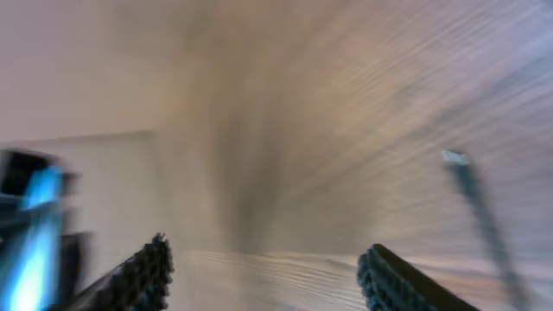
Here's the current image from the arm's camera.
Question: If the image were rotated 180 degrees in its own plane, which side of the charger at (458, 160) would the phone at (34, 242) be on, right or left?
Answer: Right.

Question: Is the phone at (34, 242)'s pixel column index in the image lower than the charger at (458, 160)'s?
Answer: Yes.

